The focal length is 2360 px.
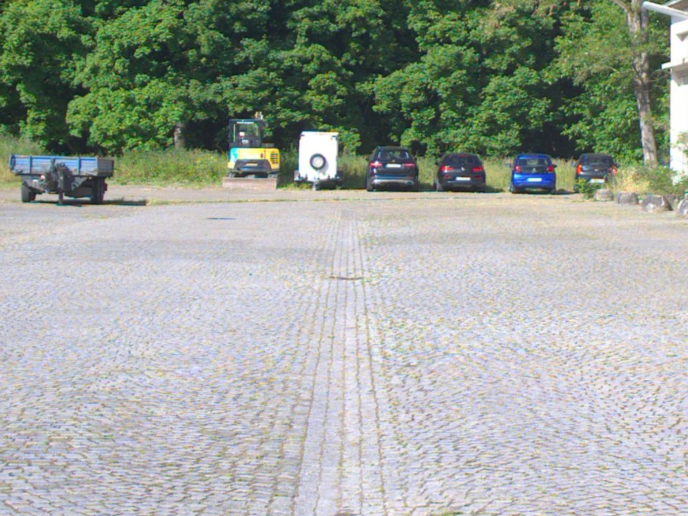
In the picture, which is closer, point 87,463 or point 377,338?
point 87,463

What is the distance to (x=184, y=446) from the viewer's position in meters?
12.1

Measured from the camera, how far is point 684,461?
449 inches

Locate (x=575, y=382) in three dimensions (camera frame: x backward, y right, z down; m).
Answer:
(-15.40, 1.51, 0.81)

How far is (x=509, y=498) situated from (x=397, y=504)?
19.8 inches

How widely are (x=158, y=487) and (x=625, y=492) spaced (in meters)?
2.11

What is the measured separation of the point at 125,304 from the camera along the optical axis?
22.8m

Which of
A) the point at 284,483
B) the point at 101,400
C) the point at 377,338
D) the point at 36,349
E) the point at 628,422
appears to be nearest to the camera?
the point at 284,483

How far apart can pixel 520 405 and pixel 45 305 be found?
9.48 metres

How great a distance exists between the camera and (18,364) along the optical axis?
53.9 ft

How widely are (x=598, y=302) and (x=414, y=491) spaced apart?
12596mm

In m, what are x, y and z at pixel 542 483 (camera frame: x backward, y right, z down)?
(-10.85, 0.91, 1.03)

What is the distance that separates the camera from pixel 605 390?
1480cm

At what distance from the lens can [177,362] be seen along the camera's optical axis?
16669 millimetres

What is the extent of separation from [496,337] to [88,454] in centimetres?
781

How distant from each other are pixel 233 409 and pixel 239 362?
3.11 m

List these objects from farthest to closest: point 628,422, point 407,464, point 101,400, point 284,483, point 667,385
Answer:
point 667,385 → point 101,400 → point 628,422 → point 407,464 → point 284,483

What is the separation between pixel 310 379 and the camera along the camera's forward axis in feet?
52.6

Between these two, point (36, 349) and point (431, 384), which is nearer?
point (431, 384)

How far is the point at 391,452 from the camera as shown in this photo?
39.8ft

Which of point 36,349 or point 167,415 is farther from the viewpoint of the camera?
point 36,349

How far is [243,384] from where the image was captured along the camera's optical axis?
15.2m

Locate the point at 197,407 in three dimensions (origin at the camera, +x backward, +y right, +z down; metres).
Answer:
(-13.75, -0.85, 0.86)
